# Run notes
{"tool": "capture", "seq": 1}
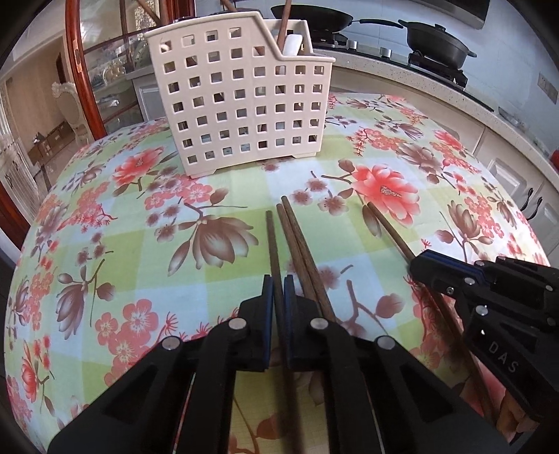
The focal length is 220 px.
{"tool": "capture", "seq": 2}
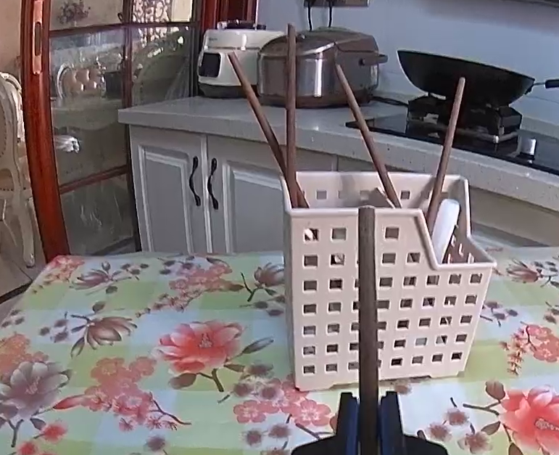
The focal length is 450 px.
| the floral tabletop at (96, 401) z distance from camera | 12.7 inches |
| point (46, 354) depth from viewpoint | 14.8 inches |
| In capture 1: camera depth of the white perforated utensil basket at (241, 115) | 6.5 inches |
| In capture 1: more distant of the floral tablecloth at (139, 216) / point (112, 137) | point (112, 137) |
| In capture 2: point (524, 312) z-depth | 16.6 inches |
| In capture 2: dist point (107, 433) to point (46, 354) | 5.2 inches |
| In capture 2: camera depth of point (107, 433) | 11.4 inches |
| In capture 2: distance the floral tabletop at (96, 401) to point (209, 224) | 34.1 inches |
